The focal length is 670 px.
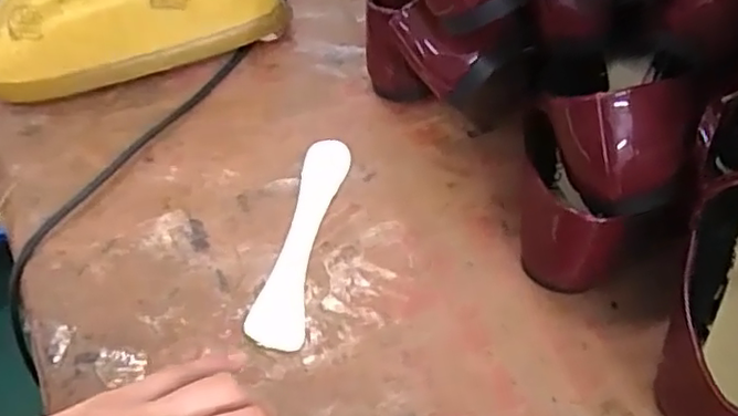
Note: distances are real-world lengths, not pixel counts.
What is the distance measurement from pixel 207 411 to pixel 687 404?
227 mm

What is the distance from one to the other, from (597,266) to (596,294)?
0.083 ft

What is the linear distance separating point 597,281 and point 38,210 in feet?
1.15

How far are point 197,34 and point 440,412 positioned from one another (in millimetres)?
310

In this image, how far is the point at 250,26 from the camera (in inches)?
19.36

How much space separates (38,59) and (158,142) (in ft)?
0.32

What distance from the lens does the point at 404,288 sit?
15.82 inches

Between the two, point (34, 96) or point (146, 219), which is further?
point (34, 96)

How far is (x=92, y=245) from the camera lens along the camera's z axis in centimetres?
42.4

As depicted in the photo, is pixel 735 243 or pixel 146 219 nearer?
pixel 735 243

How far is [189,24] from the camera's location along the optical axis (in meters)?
0.48

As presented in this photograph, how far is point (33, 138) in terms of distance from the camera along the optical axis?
1.551ft

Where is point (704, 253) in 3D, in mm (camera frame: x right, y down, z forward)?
(177, 24, 355)

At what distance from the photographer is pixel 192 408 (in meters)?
0.28

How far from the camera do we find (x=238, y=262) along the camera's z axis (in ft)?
1.34

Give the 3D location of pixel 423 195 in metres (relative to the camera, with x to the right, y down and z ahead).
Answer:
(0.036, -0.008, 0.438)

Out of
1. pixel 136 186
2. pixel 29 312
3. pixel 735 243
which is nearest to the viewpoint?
pixel 735 243

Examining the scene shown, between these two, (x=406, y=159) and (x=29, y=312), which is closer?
(x=29, y=312)

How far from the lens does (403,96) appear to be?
46.4 cm

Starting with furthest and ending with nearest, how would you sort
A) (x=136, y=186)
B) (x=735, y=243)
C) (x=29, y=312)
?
(x=136, y=186)
(x=29, y=312)
(x=735, y=243)

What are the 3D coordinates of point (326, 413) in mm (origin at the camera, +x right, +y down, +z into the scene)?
(-23, 109, 357)

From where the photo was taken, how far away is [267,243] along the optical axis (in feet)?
1.37

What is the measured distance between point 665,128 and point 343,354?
0.21 m
